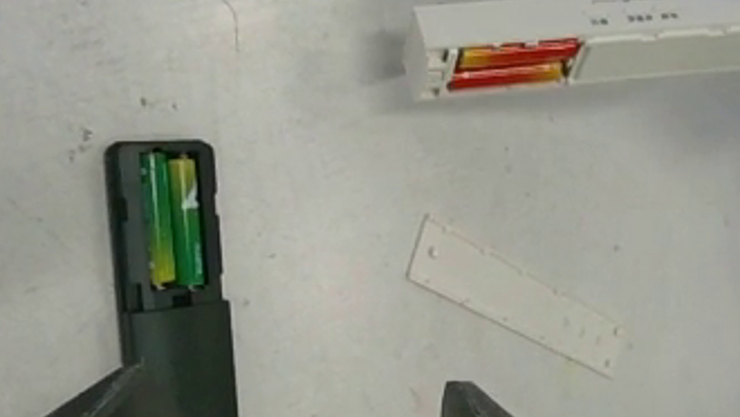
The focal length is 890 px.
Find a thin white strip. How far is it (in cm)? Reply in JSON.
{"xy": [460, 272], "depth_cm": 38.4}
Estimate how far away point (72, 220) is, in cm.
28.4
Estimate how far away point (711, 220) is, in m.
0.50
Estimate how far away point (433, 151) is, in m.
0.37
